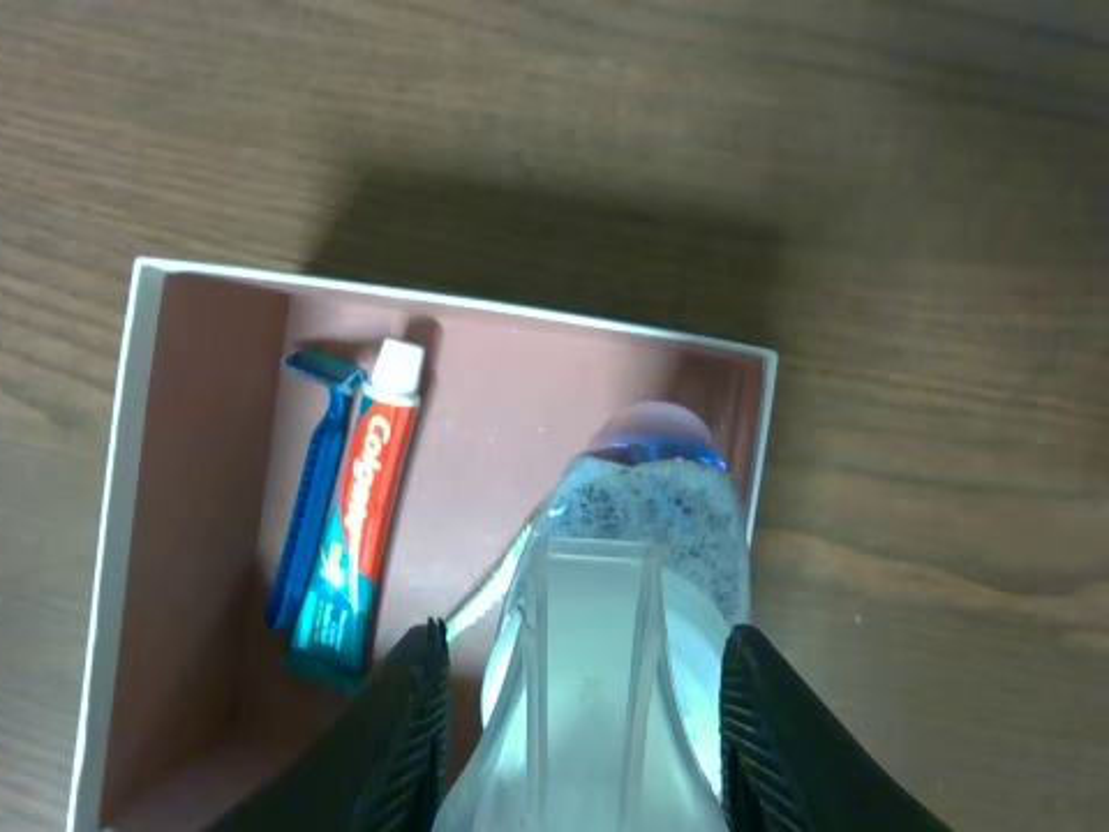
Determine the physical width of the toothpaste at x=333, y=625.
~0.9 inches
Report the longest visible dimension of the toothpaste at x=333, y=625.
~5.6 inches
Guess how far the toothpaste at x=333, y=625 is from the lens.
~11.9 inches
